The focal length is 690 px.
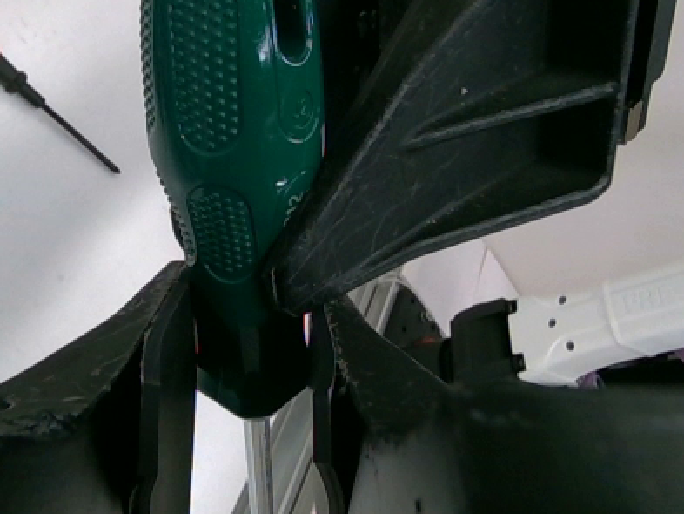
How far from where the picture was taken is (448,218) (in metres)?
0.138

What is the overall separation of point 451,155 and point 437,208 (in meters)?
0.011

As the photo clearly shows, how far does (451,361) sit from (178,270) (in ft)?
1.614

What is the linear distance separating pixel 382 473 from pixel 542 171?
0.116 m

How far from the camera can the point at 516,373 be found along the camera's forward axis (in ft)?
1.793

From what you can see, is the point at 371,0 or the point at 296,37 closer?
the point at 296,37

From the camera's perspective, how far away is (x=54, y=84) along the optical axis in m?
0.444

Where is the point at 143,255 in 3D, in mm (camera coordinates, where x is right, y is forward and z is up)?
(-138, 467, 1)

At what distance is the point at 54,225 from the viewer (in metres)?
0.416

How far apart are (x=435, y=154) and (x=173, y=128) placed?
0.162 feet

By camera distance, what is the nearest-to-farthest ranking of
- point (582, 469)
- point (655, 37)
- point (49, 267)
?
point (582, 469) → point (655, 37) → point (49, 267)

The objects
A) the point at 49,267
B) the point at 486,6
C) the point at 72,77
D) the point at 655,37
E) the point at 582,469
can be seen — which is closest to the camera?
the point at 582,469

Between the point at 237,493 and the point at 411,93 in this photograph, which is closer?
the point at 411,93

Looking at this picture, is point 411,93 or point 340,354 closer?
point 340,354

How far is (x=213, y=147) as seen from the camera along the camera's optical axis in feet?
0.352

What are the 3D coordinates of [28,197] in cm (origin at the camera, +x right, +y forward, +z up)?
(-19.4, 40.7, 3.6)

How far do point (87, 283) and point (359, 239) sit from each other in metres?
0.346

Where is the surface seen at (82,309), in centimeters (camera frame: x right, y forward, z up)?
(-16.2, 41.7, -3.3)

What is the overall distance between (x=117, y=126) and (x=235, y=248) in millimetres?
398

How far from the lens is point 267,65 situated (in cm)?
10.2

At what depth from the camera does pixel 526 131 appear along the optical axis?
0.485 ft

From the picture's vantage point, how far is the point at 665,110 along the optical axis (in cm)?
71.8

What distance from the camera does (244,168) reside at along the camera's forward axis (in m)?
0.109
